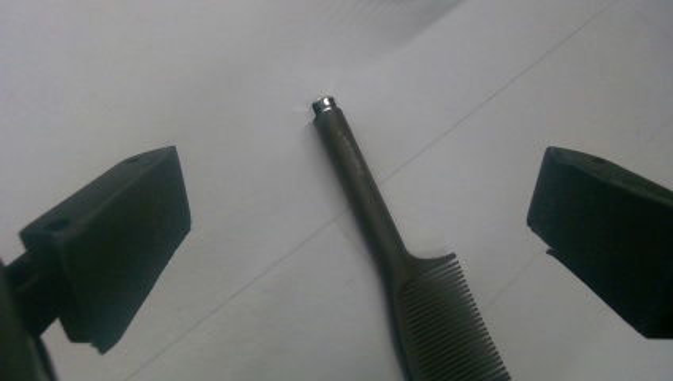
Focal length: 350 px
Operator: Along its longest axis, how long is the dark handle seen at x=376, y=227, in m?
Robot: about 0.113 metres
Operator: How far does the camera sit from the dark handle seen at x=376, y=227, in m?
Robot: about 0.194 metres
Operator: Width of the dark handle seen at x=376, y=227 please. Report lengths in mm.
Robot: about 18 millimetres
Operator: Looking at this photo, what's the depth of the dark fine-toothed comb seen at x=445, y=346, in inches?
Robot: about 7.2 inches
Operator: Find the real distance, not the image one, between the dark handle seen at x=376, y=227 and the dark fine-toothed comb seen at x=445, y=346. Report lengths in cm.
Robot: about 7.3 centimetres
